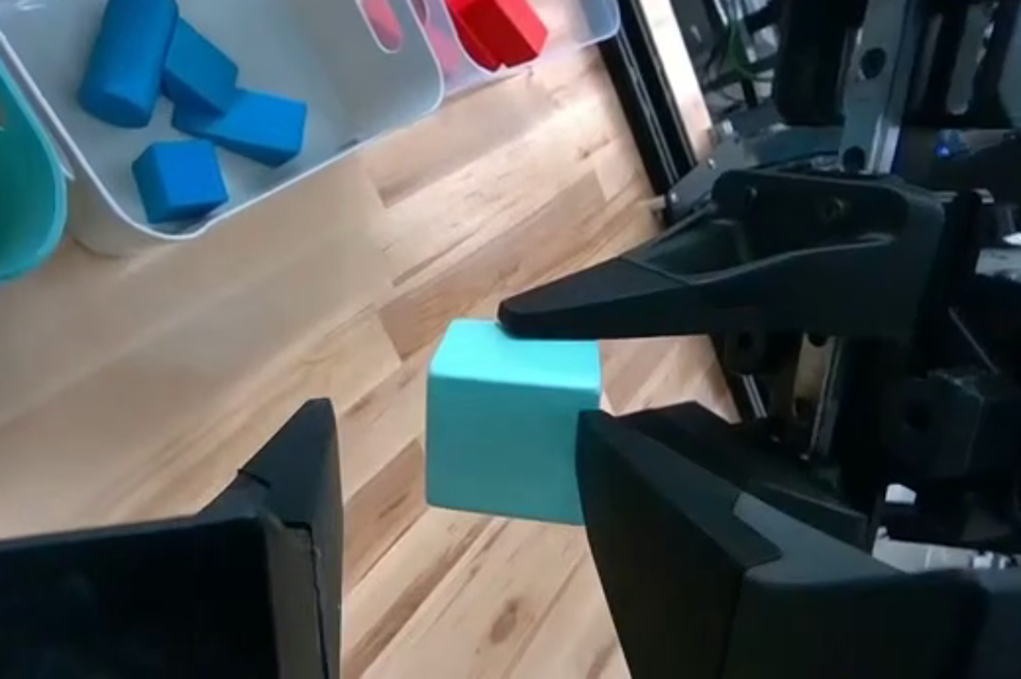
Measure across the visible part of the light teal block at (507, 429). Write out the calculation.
True size ≈ 3.7 cm
Opposite edges: (496, 512), (520, 340)
Size in the image = √((520 − 496)² + (512 − 340)²) = 174 px
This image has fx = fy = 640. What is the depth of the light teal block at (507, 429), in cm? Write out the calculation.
Depth = focal length × true size ÷ size in the image = 640 × 3.7 ÷ 174 = 13.6 cm
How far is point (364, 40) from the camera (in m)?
0.360
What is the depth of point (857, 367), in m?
0.162
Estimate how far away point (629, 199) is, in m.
0.625
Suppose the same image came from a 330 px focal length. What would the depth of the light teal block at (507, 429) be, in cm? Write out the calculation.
Depth = focal length × true size ÷ size in the image = 330 × 3.7 ÷ 174 = 7.0 cm
